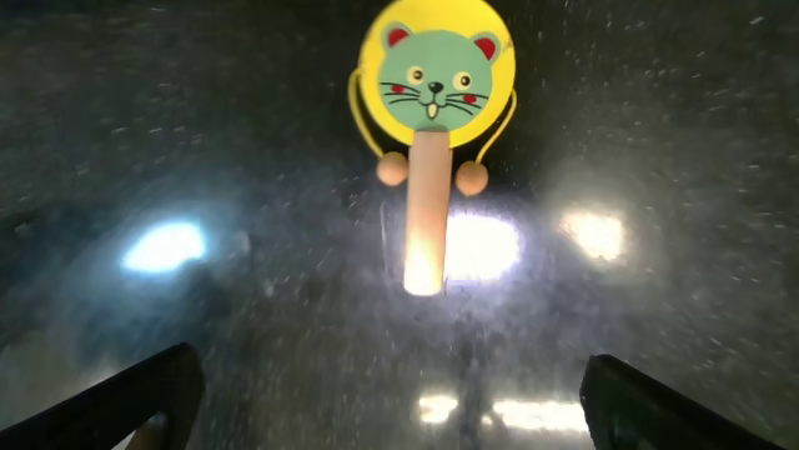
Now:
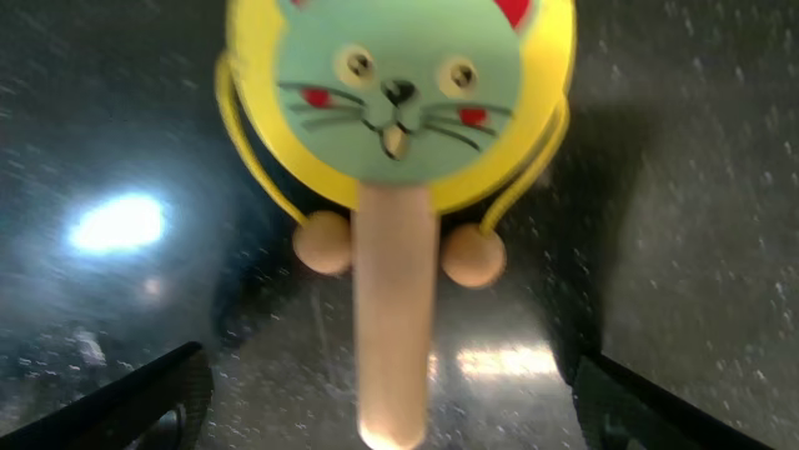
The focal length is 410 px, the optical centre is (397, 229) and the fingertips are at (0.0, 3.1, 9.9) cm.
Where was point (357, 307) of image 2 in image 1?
[408, 203]
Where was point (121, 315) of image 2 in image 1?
[266, 220]
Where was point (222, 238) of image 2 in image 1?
[335, 170]
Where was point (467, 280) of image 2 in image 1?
[468, 190]
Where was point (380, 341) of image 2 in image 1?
[419, 219]
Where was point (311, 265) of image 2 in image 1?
[384, 181]
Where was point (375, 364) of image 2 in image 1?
[416, 234]
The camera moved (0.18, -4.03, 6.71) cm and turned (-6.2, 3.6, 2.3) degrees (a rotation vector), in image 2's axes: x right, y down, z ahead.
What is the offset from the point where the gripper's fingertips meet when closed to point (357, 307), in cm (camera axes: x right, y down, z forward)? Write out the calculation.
Match in image 1: (408, 203)
Lens distortion: small
Without the rotation = (408, 203) rotated by (6.2, -3.6, -2.3) degrees = (380, 158)
Parallax in y = 158 - 307 = -149 px
Pixels from centre = 158 - 229 = -71 px
Depth = (focal length × move down - pixels from centre × move ahead) / parallax = (410 × (-4.03) - (-71) × 6.71) / (-149) = (-1652.3 - (-476.41)) / (-149) = -1175.89 / (-149) = 7.9 cm
Right of the camera = (x - centre x) × depth / focal length = (357 - 397) × 7.9 / 410 = -0.8 cm
Down from the camera = (y - centre y) × depth / focal length = (307 - 229) × 7.9 / 410 = 1.5 cm
From the fingertips = (right, down, depth) - fingertips = (-0.8, 1.5, 7.9) - (0.0, 3.1, 9.9) = (-0.8, -1.6, -2.0) cm
Is that point where the fingertips would close? no
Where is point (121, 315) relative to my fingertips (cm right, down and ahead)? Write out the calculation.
Match in image 1: (266, 220)
Lens distortion: small
Without the rotation = (266, 220) rotated by (6.2, -3.6, -2.3) degrees = (235, 181)
Parallax in y = 181 - 315 = -134 px
Pixels from centre = 181 - 229 = -48 px
Depth = (focal length × move down - pixels from centre × move ahead) / parallax = (410 × (-4.03) - (-48) × 6.71) / (-134) = (-1652.3 - (-322.08)) / (-134) = -1330.22 / (-134) = 9.9 cm
Right of the camera = (x - centre x) × depth / focal length = (121 - 397) × 9.9 / 410 = -6.7 cm
Down from the camera = (y - centre y) × depth / focal length = (315 - 229) × 9.9 / 410 = 2.1 cm
From the fingertips = (right, down, depth) - fingertips = (-6.7, 2.1, 9.9) - (0.0, 3.1, 9.9) = (-6.7, -1.0, 0.0) cm
Is that point where the fingertips would close? no
